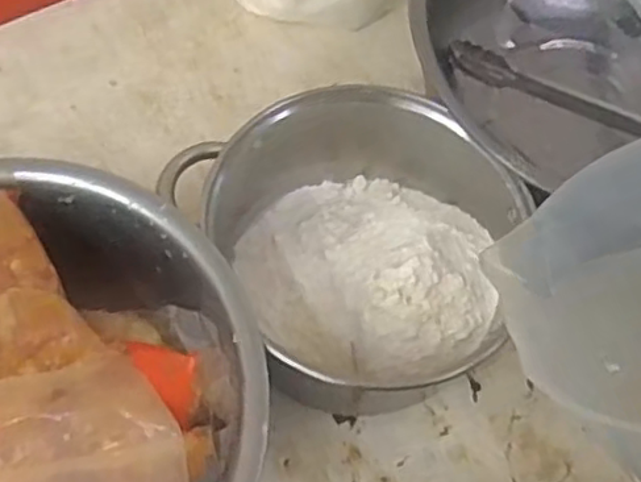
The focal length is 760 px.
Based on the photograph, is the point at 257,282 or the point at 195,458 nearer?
the point at 195,458

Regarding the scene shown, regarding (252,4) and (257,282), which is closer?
(257,282)

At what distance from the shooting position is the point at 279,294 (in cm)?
61.3

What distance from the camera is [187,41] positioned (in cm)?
74.7

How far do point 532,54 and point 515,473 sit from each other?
41.7 cm

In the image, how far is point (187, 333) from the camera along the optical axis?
548mm

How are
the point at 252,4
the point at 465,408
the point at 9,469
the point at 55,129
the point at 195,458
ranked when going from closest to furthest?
the point at 9,469
the point at 195,458
the point at 465,408
the point at 55,129
the point at 252,4

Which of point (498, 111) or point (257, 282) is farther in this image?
point (498, 111)

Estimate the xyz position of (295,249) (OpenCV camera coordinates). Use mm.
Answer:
(-21, 7, 628)

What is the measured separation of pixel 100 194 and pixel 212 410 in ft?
0.55

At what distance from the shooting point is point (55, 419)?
1.365ft

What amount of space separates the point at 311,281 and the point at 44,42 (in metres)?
0.36

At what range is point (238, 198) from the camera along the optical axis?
0.64 m

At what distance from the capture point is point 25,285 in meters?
0.48

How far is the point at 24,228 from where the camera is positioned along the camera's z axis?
50.5 cm

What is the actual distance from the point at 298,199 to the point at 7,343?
0.954 feet

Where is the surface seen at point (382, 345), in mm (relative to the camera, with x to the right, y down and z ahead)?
(45, 77, 570)

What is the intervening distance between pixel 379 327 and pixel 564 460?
0.590ft

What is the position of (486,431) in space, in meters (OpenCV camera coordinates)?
(0.129, 0.148, 0.607)

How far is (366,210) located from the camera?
2.102 feet

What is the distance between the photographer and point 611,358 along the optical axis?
472mm

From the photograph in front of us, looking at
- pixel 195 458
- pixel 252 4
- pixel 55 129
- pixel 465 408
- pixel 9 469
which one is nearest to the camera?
pixel 9 469

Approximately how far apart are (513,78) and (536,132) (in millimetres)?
53
